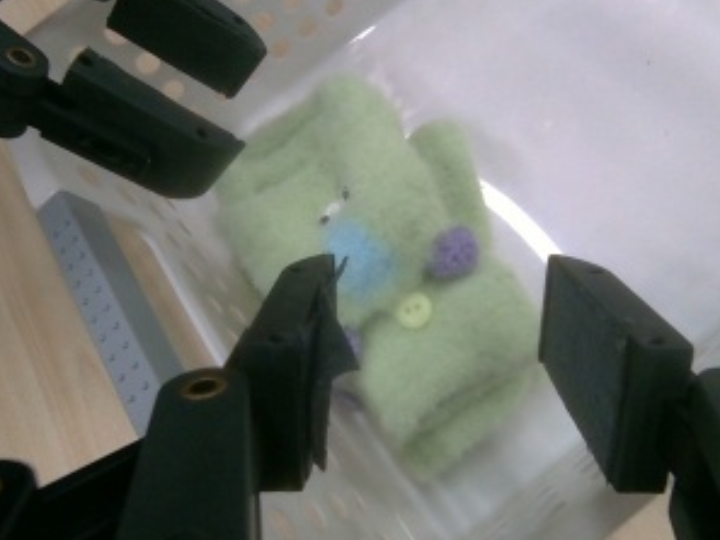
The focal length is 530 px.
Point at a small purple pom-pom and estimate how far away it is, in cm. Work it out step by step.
Position in the image: (454, 250)
Edges: (454, 228), (454, 277)
Apparent size = 277 - 228 = 49 px
Actual size ~ 1.4 cm
Distance from the camera = focal length * actual size / apparent size = 530 * 1.4 / 49 = 15.1 cm
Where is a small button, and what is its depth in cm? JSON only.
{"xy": [415, 306], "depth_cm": 15.7}
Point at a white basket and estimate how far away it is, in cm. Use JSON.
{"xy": [677, 100], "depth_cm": 19.8}
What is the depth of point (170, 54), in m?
0.159
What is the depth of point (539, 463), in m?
0.170
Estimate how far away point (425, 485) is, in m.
0.176
